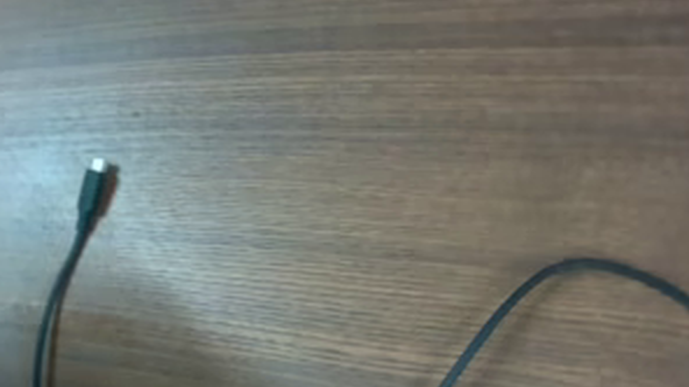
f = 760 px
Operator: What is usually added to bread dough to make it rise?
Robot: Yeast
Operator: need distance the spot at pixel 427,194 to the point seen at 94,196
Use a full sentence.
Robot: The distance separating the spot at pixel 427,194 and the point seen at 94,196 is roughly 0.173 meters.
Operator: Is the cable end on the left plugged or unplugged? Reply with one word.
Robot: Unplugged
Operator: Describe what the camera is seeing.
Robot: A brown wood-grain surface fills the view, with a patch of light reflecting on the left. A dark cable with a metal-tipped connector comes up from the lower left, and a curved stretch of dark cable runs across the lower right. The picture is rather blurry.
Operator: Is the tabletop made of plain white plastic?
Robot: No, it's brown with a wood grain.
